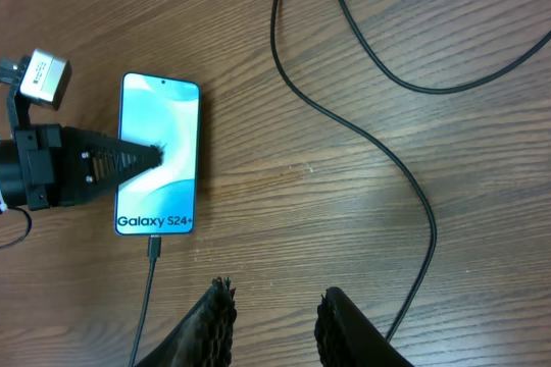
Seen from the wrist camera, the phone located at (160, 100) sits off the gripper axis vertically, at 0.3 inches up.
The phone lies ahead of the gripper tips, along the gripper axis, by 10.4 inches.
